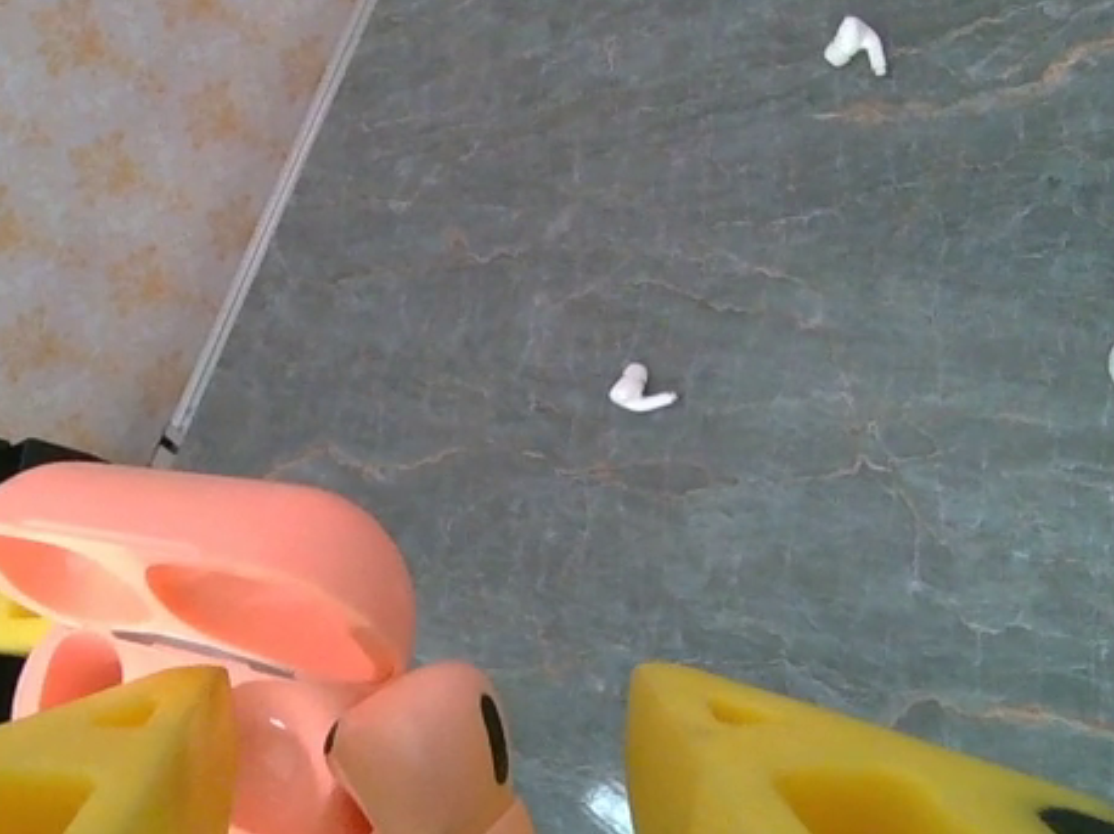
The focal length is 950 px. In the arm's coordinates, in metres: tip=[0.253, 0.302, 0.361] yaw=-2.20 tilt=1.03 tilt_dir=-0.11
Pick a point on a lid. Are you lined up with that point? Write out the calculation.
Lid: at (278, 575)
Where the gripper would land if lowered straight down: (429, 707)
Offset right in the picture: about -0.003 m
Offset up in the picture: about 0.011 m
Picture right, in the arm's axes = (cos(yaw), sin(yaw)) = (cos(-2.20), sin(-2.20)) = (-0.589, -0.808)
Picture up, in the arm's axes = (-sin(yaw), cos(yaw)) = (0.808, -0.589)
Move = offset right * picture right + offset up * picture up = -0.003 * (-0.589, -0.808) + 0.011 * (0.808, -0.589) = (0.011, -0.004) m
New position = tip + move = (0.253, 0.302) + (0.011, -0.004) = (0.264, 0.298) m
Distance to move = sqrt(0.011^2 + (-0.004)^2) = 0.012 m
Lined up (within 0.02 m)? 0.012 < 0.02, so yes
